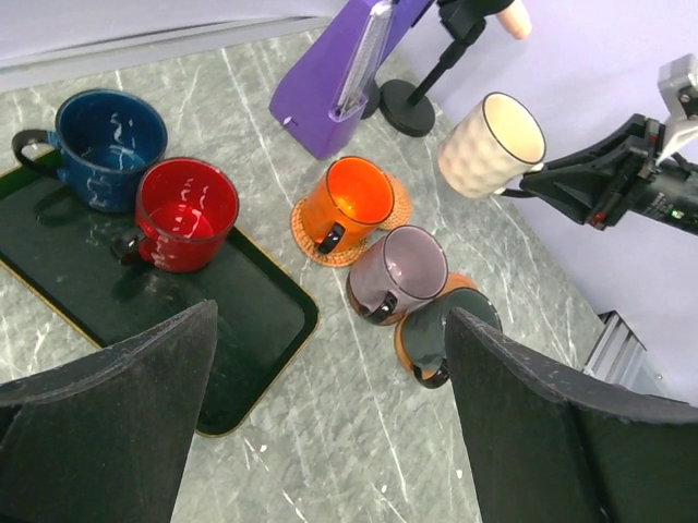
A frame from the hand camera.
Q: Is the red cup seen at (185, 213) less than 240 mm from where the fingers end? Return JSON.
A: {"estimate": false}
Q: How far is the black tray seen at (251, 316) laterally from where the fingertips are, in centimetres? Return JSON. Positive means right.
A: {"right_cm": -10.0}
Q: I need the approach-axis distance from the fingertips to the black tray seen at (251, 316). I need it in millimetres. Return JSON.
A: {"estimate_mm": 167}
